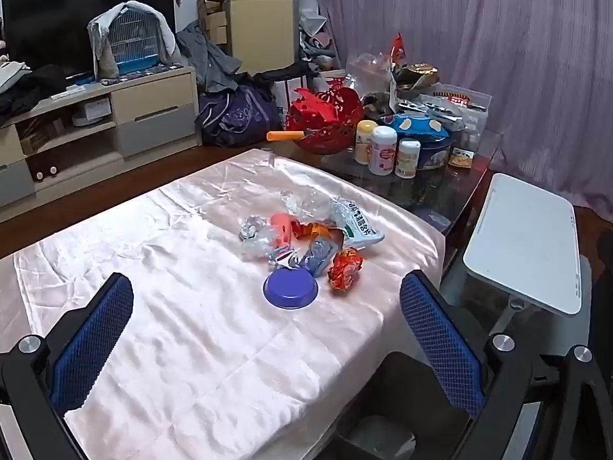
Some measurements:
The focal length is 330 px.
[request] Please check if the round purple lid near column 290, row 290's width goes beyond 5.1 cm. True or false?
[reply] True.
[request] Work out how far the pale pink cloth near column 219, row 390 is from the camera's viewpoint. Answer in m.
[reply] The range from the camera to the pale pink cloth near column 219, row 390 is 0.308 m.
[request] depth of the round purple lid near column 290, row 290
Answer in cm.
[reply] Relative to the camera, the round purple lid near column 290, row 290 sits at a depth of 42.9 cm.
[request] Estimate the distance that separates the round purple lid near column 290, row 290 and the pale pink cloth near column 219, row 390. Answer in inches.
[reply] The actual distance between the round purple lid near column 290, row 290 and the pale pink cloth near column 219, row 390 is close to 6.7 in.
